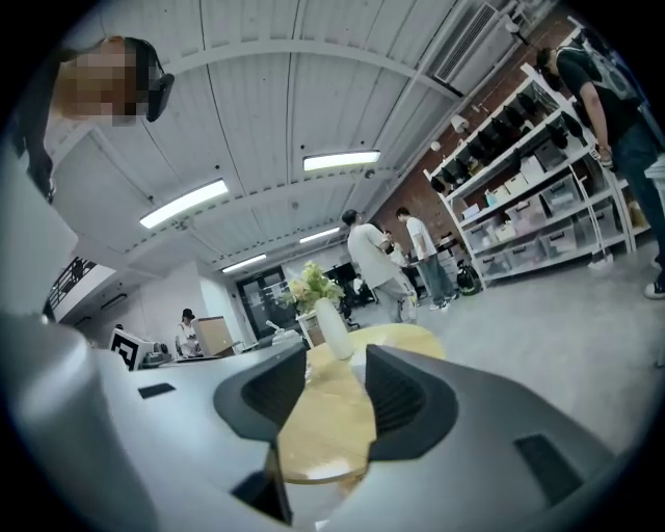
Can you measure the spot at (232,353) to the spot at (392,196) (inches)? approximately 204 inches
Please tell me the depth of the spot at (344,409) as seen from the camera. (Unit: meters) approximately 0.25 meters
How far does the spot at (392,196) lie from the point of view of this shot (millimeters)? approximately 3736 millimeters
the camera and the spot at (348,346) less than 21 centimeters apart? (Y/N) N
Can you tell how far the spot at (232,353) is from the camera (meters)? approximately 2.55 meters
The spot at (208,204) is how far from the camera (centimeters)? approximately 199 centimeters
